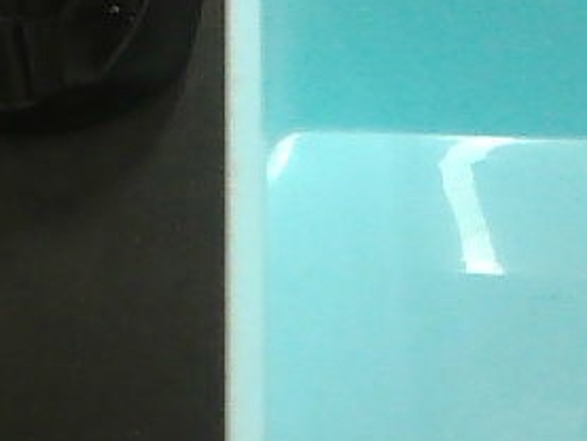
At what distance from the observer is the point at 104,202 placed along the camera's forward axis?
0.532 meters

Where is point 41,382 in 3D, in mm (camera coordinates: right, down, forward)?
(-116, 75, 469)

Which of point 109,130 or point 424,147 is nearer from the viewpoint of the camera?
point 424,147

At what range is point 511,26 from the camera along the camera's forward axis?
20.9 cm

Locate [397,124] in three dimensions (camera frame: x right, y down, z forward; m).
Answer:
(0.023, -0.021, 0.228)

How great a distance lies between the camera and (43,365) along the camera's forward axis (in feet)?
1.556

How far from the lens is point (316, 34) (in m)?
0.205

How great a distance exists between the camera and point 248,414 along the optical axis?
0.096 meters

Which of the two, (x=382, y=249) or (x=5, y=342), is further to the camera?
(x=5, y=342)

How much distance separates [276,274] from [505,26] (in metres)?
0.067

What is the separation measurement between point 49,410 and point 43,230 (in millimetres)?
103

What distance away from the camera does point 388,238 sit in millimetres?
220

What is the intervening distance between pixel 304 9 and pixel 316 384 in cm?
7.3

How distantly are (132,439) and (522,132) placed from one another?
0.911 ft

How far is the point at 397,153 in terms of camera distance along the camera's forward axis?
0.749 feet

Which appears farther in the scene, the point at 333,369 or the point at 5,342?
the point at 5,342

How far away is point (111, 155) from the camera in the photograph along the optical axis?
54.9cm

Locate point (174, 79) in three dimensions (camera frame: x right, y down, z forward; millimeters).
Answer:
(-66, -78, 574)

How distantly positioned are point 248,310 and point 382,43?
0.118m

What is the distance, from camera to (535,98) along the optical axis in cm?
22.5
